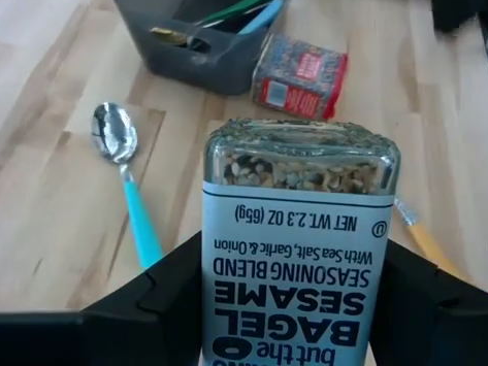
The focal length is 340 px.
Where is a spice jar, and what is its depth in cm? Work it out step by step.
Position in the image: (300, 175)
Endpoints: (202, 241), (385, 245)
Span in pixels = sqrt((385 - 202)**2 + (245 - 241)**2) = 183 px
Physical span ~ 3.9 cm
Depth = focal length * physical span / span in pixels = 340 * 3.9 / 183 = 7.2 cm
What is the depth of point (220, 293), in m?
0.08
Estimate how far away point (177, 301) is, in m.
0.07
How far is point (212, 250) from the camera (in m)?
0.07
